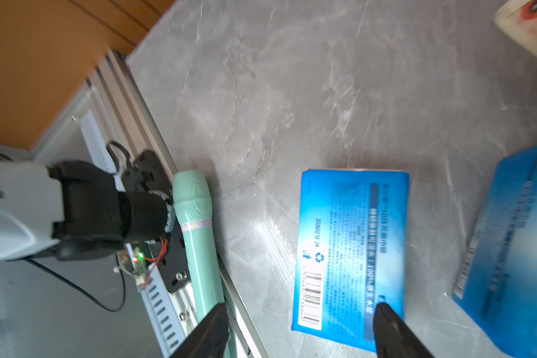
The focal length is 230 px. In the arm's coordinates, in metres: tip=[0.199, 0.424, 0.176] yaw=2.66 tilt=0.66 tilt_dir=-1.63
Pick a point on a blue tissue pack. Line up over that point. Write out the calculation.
Blue tissue pack: at (351, 245)
Spot straight below the gripper: (336, 272)
Gap right in the image ≈ 0.012 m
Gap up in the image ≈ 0.020 m
Image right, in the arm's axes = (cos(yaw), sin(yaw)) = (cos(2.66), sin(2.66)) = (-0.886, 0.463)
Image up, in the arm's axes = (-sin(yaw), cos(yaw)) = (-0.463, -0.886)
Move = gap right × image right + gap up × image up = 0.012 × (-0.886, 0.463) + 0.020 × (-0.463, -0.886) = (-0.020, -0.012) m
Target = tip + move = (0.199, 0.424) + (-0.020, -0.012) = (0.179, 0.412) m
Length of the move = √((-0.020)² + (-0.012)²) = 0.023 m
Lined up before the move (within 0.02 m)? 0.023 ≥ 0.02, so no
